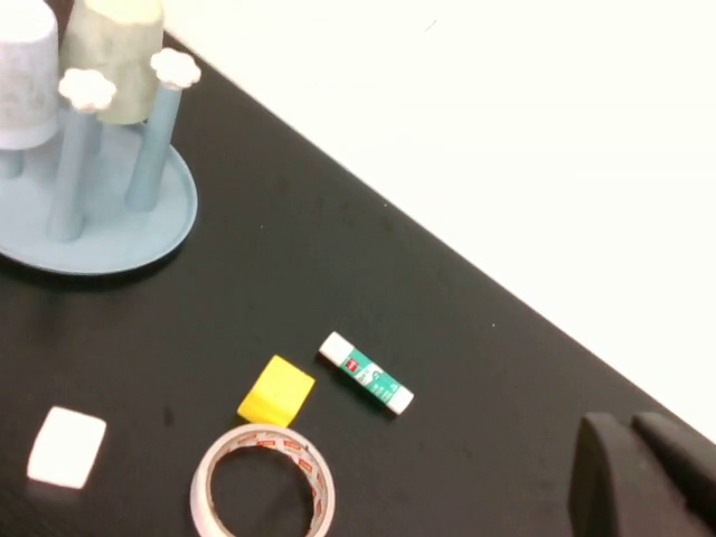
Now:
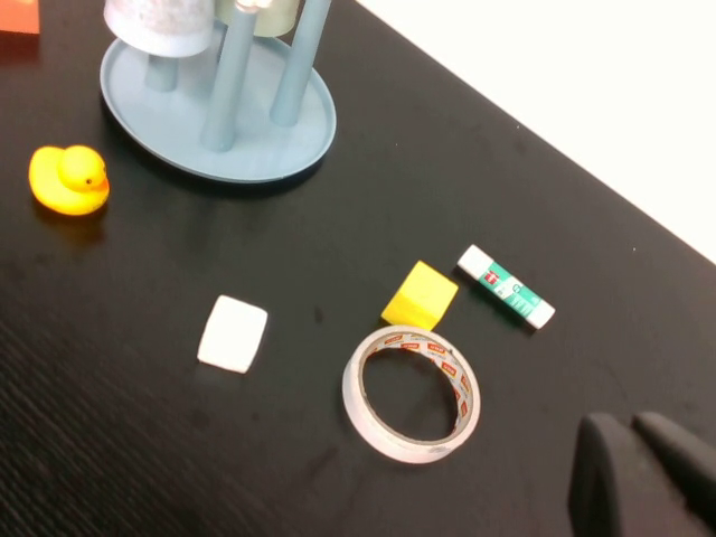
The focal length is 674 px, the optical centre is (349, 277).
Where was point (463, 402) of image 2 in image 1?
[319, 500]
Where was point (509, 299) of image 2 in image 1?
[369, 385]
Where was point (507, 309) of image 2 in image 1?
[368, 395]
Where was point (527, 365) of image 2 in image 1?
[387, 452]
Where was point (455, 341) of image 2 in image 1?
[312, 436]
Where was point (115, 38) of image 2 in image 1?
out of view
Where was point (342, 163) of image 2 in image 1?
[204, 248]
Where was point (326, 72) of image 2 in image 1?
[190, 152]
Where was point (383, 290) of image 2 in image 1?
[240, 382]
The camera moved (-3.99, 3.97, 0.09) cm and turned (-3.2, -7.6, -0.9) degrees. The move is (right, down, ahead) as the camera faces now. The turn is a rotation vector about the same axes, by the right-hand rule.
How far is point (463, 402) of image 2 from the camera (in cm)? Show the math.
Same point in image 1: (319, 500)
Lens distortion: small
Corrected for the turn = (319, 500) rotated by (3.2, 7.6, 0.9) degrees = (405, 460)
Shift in x = 405 − 463 = -58 px
Pixels from centre = 405 − 349 = 56 px
Depth = (focal length × move right − pixels from centre × move ahead) ÷ shift = (674 × (-3.99) − 56 × 0.09) ÷ (-58) = (-2689.26 − 5.04) ÷ (-58) = -2694.3 ÷ (-58) = 46.5 cm
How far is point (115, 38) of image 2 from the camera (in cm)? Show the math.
Same point in image 1: out of view, so can't triangulate
Depth ≈ 57.0 cm
